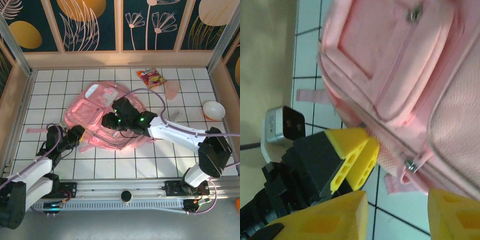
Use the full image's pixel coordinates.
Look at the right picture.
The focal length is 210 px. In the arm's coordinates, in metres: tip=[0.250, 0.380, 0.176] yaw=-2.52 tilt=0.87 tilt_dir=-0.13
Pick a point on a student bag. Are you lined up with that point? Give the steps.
Student bag: at (479, 98)
Going straight down, the gripper lands at: (468, 177)
Error right in the picture: about 0.014 m
Error up in the picture: about 0.053 m
Picture right, in the arm's axes = (cos(yaw), sin(yaw)) = (cos(-2.52), sin(-2.52)) = (-0.813, -0.582)
Picture up, in the arm's axes = (-sin(yaw), cos(yaw)) = (0.582, -0.813)
Move = error right * picture right + error up * picture up = 0.014 * (-0.813, -0.582) + 0.053 * (0.582, -0.813) = (0.019, -0.051) m
Target = tip + move = (0.250, 0.380) + (0.019, -0.051) = (0.269, 0.329) m
Distance to move = sqrt(0.019^2 + (-0.051)^2) = 0.054 m
Lined up (within 0.02 m)? 0.054 >= 0.02, so no
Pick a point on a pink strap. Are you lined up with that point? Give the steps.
Pink strap: at (308, 95)
Going straight down, the gripper lands at: (468, 177)
Error right in the picture: about -0.373 m
Error up in the picture: about 0.129 m
Picture right, in the arm's axes = (cos(yaw), sin(yaw)) = (cos(-2.52), sin(-2.52)) = (-0.813, -0.582)
Picture up, in the arm's axes = (-sin(yaw), cos(yaw)) = (0.582, -0.813)
Move = error right * picture right + error up * picture up = -0.373 * (-0.813, -0.582) + 0.129 * (0.582, -0.813) = (0.378, 0.112) m
Target = tip + move = (0.250, 0.380) + (0.378, 0.112) = (0.628, 0.492) m
Distance to move = sqrt(0.378^2 + 0.112^2) = 0.394 m
Lined up (within 0.02 m)? 0.394 >= 0.02, so no
